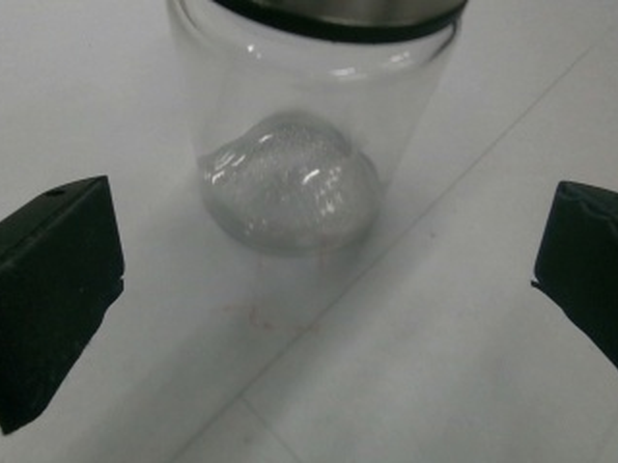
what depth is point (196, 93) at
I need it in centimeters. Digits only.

19

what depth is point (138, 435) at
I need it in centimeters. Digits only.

12

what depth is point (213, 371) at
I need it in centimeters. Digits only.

13

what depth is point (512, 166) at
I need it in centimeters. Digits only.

19

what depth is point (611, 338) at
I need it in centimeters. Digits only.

7

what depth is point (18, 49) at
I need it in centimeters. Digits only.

19

